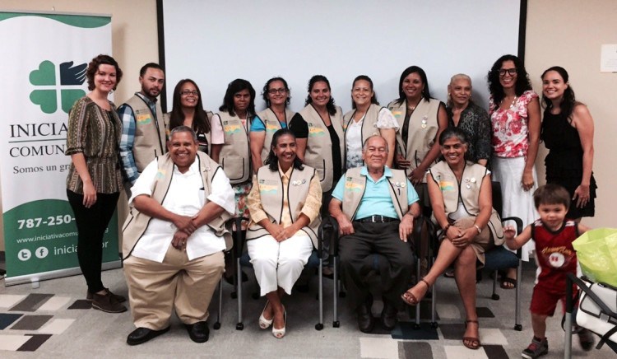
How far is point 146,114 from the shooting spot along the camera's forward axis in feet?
10.9

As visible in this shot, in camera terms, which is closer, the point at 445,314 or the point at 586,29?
the point at 445,314

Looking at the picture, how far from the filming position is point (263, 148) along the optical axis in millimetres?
3570

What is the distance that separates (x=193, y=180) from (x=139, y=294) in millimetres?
715

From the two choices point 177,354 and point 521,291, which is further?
point 521,291

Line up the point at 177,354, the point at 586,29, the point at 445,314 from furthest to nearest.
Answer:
the point at 586,29 > the point at 445,314 > the point at 177,354

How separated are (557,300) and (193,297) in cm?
199

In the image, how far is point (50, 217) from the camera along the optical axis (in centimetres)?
380

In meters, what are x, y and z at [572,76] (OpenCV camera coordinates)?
(2.07, -0.81, 3.88)

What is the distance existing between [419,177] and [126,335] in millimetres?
2187

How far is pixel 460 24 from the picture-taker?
152 inches

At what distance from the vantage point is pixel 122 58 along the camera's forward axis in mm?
4090

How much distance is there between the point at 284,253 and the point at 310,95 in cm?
127

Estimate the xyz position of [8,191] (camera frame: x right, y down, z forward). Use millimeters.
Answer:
(-2221, 88, 3654)

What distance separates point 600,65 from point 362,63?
1.84 meters

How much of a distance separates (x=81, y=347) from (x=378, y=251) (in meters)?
1.77

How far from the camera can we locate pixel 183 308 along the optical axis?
2.90 meters

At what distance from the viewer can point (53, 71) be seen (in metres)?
3.68

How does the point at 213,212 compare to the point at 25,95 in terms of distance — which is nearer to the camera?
the point at 213,212

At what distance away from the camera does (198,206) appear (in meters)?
2.89

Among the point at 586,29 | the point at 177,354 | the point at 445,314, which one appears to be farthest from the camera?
the point at 586,29

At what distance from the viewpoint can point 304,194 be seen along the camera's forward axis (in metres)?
3.13

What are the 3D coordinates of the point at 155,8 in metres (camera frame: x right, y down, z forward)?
(-1.25, -1.39, 4.03)
